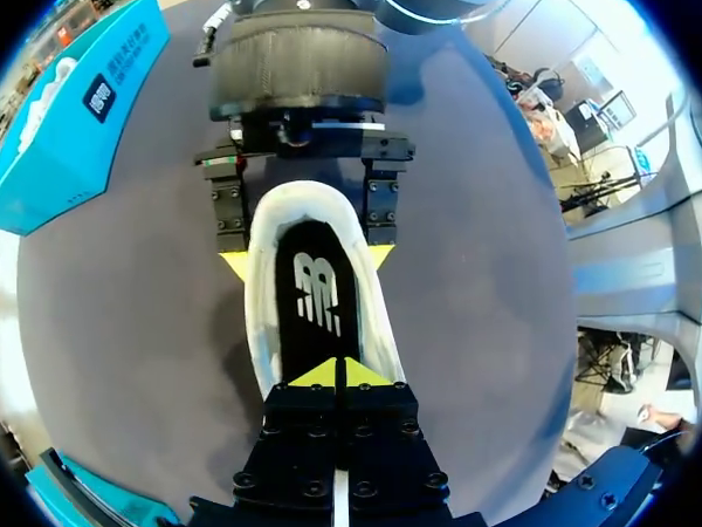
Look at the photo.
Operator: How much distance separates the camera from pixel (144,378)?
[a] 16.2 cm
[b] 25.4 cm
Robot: [a]
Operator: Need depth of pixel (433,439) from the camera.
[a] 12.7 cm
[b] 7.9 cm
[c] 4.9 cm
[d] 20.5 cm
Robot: [d]
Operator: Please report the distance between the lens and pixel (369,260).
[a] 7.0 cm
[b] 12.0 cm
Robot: [b]
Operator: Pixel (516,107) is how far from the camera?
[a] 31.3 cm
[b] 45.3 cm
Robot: [a]
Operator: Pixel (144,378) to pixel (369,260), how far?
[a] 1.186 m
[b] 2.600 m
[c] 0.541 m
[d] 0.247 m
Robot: [d]
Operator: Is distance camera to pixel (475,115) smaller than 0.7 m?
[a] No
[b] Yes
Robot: [b]
